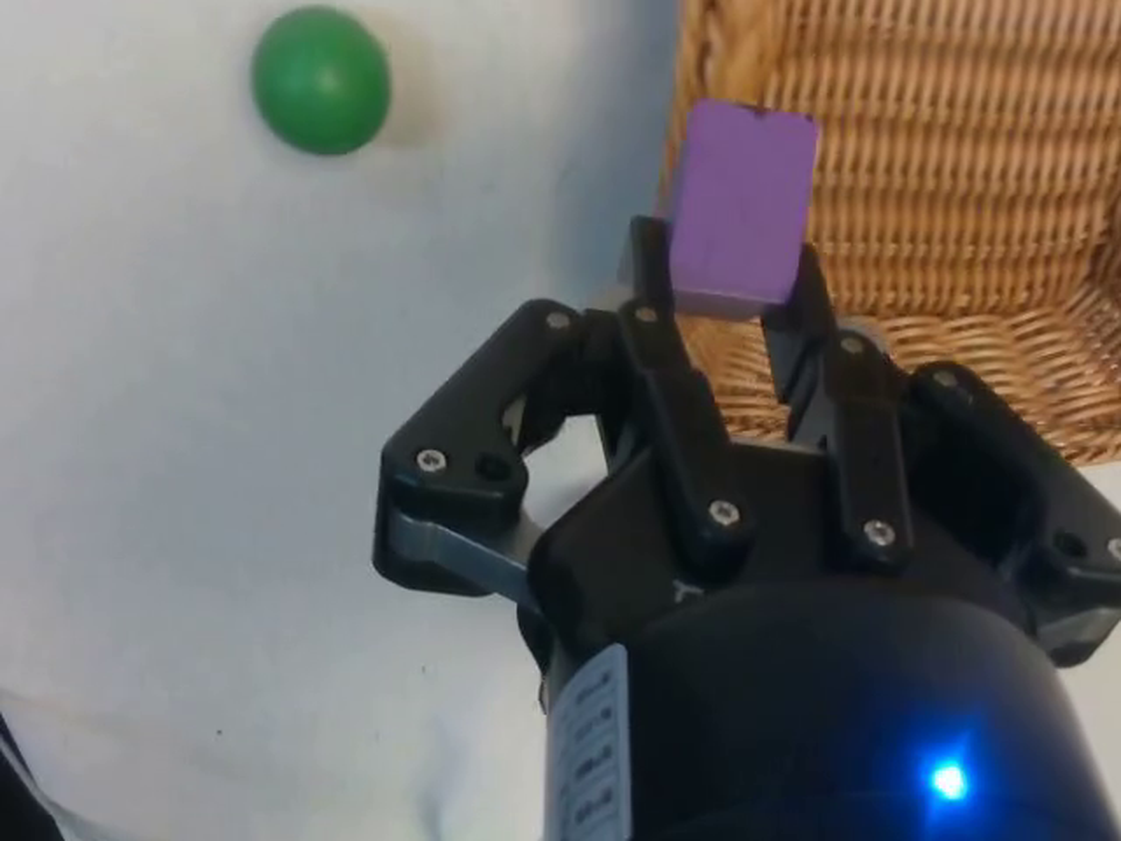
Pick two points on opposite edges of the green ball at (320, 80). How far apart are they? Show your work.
Physical span ~ 4.3 cm
Edges: (251, 80), (391, 80)
Span in the image = 391 - 251 = 140 px
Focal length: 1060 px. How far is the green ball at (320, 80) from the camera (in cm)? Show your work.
Depth = focal length * physical span / span in the image = 1060 * 4.3 / 140 = 32.6 cm
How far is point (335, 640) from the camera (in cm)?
54.6
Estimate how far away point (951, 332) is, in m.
0.396
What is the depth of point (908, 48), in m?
0.336
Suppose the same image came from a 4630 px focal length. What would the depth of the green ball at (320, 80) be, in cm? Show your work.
Depth = focal length * physical span / span in the image = 4630 * 4.3 / 140 = 142.2 cm
